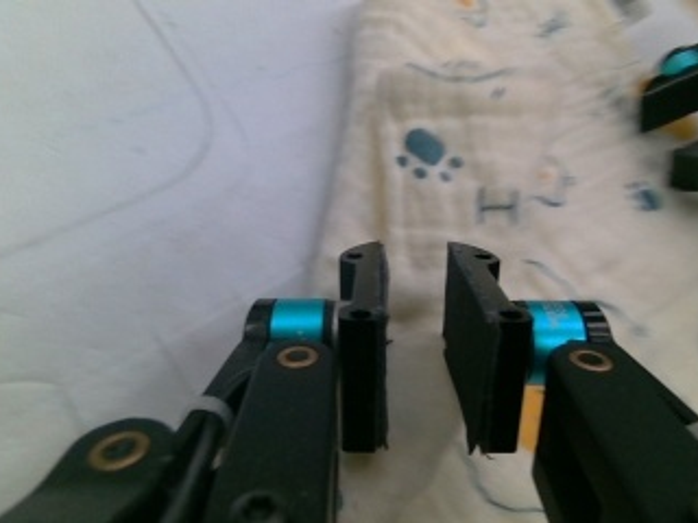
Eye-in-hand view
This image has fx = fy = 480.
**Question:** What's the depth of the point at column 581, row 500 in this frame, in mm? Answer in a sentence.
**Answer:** The camera sees the point at column 581, row 500 at a depth of 62 millimeters.

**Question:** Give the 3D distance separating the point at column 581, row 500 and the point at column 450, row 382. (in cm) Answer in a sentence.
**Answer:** The 3D distance between the point at column 581, row 500 and the point at column 450, row 382 comes to 5.4 centimeters.

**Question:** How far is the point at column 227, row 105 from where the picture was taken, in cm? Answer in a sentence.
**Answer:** The distance from the camera to the point at column 227, row 105 is 14.0 centimeters.

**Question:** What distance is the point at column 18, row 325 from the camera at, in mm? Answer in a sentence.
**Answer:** The estimated depth of the point at column 18, row 325 from the camera is 97 millimeters.

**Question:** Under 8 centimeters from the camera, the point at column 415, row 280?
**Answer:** no

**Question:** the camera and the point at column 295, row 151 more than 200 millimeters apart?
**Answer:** no

